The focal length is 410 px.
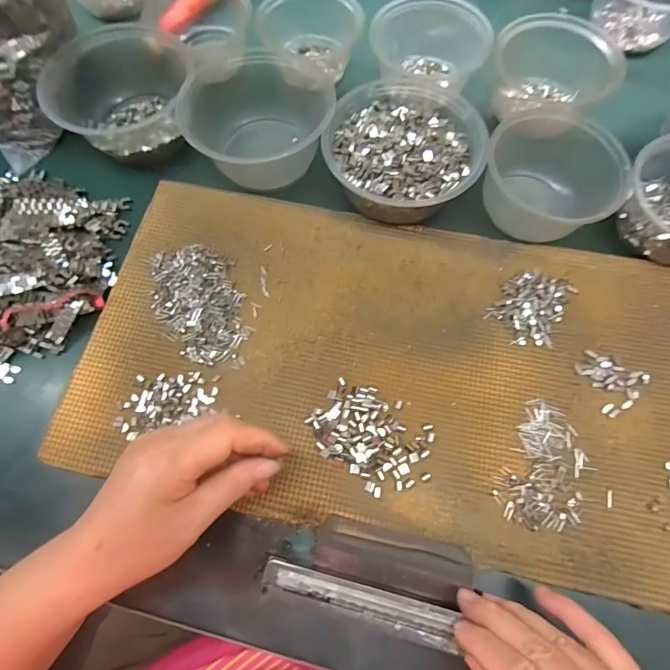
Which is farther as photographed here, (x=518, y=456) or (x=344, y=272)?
(x=344, y=272)

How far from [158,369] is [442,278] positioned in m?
0.249

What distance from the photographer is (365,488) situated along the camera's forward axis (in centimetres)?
29.5

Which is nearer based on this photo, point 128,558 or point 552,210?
point 128,558

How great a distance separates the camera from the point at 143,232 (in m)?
0.372

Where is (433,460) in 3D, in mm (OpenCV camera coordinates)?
(72, 92, 302)

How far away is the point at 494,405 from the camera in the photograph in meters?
0.318

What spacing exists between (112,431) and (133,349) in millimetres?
66

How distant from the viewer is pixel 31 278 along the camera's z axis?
0.330 m

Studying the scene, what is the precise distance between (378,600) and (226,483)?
0.120 meters

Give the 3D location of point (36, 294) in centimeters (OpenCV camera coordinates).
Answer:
(-24.6, -3.3, 33.7)

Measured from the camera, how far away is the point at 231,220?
1.232 feet

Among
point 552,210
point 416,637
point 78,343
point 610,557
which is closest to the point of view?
point 416,637

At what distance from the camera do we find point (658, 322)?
33.5 cm

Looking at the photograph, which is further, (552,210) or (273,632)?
(552,210)

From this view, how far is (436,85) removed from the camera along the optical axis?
0.423m

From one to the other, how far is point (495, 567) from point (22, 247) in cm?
43.4

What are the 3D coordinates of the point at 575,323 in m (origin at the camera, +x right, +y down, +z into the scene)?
(0.198, -0.009, 0.337)

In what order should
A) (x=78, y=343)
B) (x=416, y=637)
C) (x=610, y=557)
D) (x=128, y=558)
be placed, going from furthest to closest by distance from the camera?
(x=78, y=343)
(x=610, y=557)
(x=416, y=637)
(x=128, y=558)

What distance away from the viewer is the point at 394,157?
0.337 metres

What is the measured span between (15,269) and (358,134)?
0.304 meters

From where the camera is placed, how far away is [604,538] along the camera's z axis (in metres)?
0.282

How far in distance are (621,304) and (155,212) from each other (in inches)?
16.40
